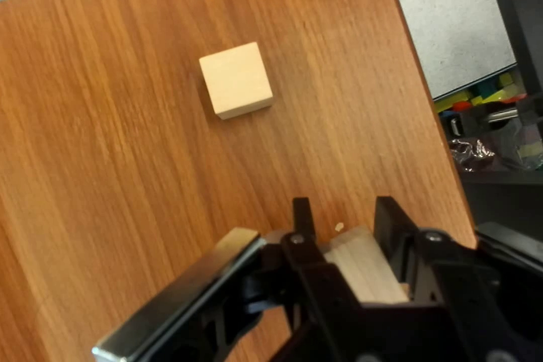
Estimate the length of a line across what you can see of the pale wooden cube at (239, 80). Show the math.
True size ≈ 3.1 cm
Opposite edges: (208, 90), (266, 72)
Apparent size = √((266 − 208)² + (90 − 72)²) = 61 px
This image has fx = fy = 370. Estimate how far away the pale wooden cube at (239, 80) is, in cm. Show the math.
Distance = focal length × true size / apparent size = 370 × 3.1 / 61 = 18.8 cm
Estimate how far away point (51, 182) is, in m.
0.222
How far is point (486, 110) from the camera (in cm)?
30.4
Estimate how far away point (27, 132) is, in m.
0.222
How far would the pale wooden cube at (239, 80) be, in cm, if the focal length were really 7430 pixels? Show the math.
Distance = focal length × true size / apparent size = 7430 × 3.1 / 61 = 377.6 cm
